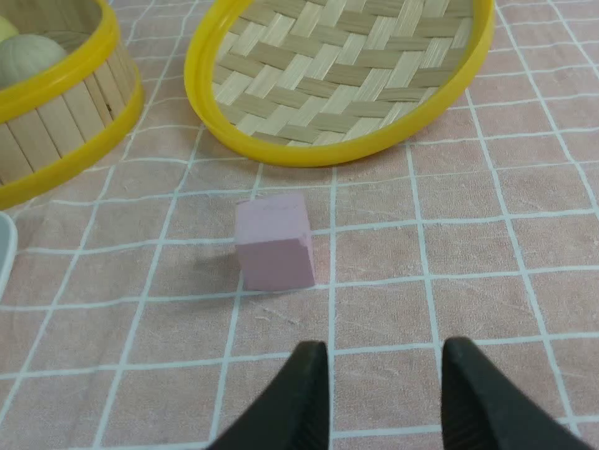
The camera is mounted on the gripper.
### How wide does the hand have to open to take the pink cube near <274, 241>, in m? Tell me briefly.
roughly 0.036 metres

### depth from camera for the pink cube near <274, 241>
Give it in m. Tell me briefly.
Roughly 0.265 metres.

